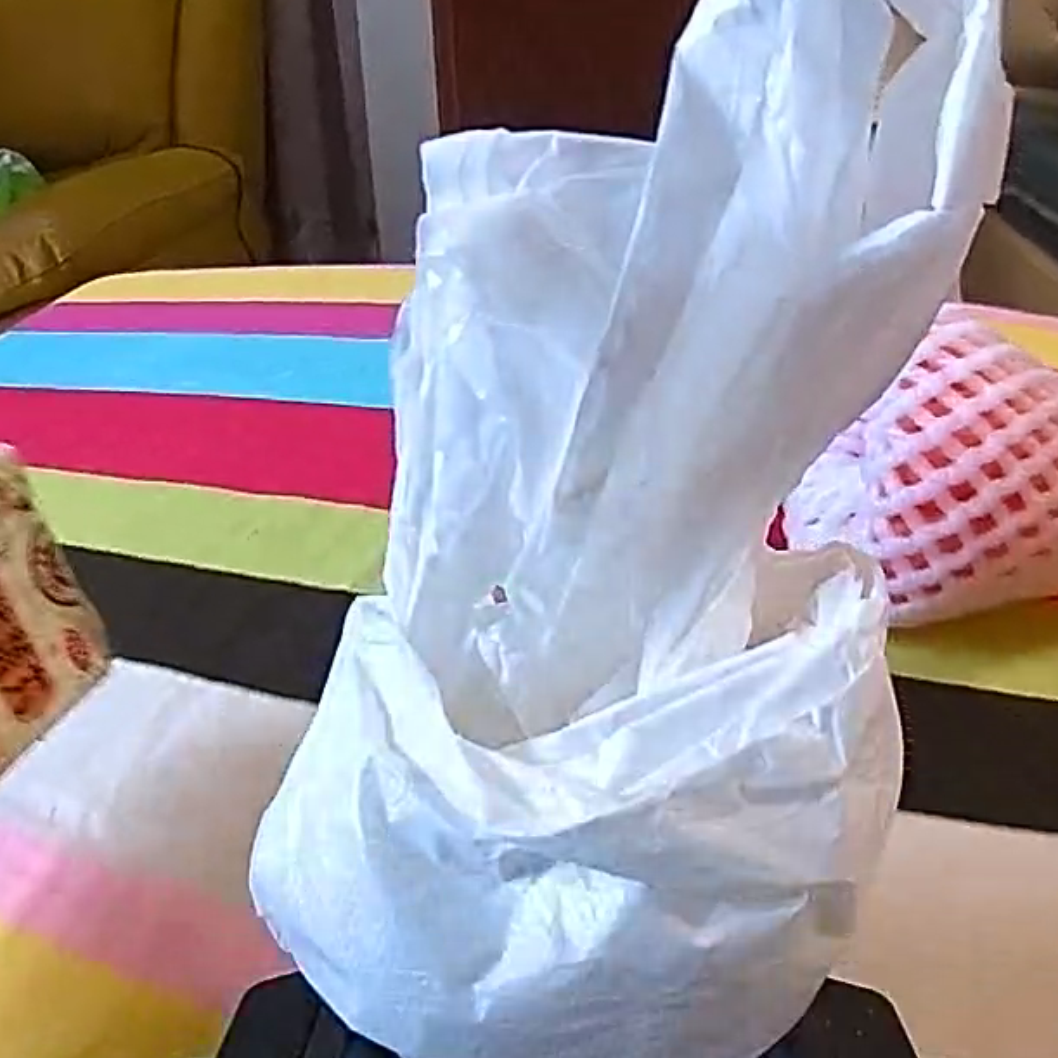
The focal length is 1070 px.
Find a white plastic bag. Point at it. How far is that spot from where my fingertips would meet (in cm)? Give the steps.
Where the fingertips would meet: at (573, 930), depth ≈ 12.9 cm
White plastic bag: at (587, 802), depth ≈ 8.0 cm
Forward = object depth − fingertip depth = 8.0 − 12.9 = -4.9 cm
Right of the fingertips ≈ 0.1 cm
Down from the fingertips ≈ -2.4 cm
Distance = √(forward² + right² + down²) = √((-4.9)² + 0.1² + (-2.4)²) = 5.5 cm
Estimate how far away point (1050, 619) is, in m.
0.264
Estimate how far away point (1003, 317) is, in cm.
44.0
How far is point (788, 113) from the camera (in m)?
0.077
